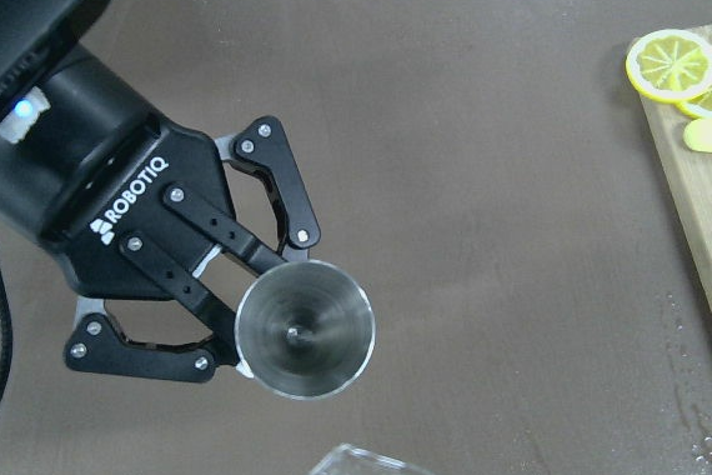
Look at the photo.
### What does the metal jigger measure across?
1.9 in

